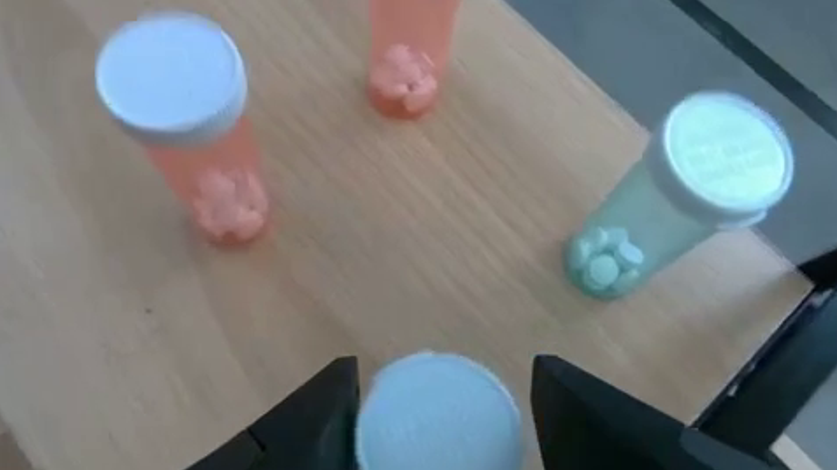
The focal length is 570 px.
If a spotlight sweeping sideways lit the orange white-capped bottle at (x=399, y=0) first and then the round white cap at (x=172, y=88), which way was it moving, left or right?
left
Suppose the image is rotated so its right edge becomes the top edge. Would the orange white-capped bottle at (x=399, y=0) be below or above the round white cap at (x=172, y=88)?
above
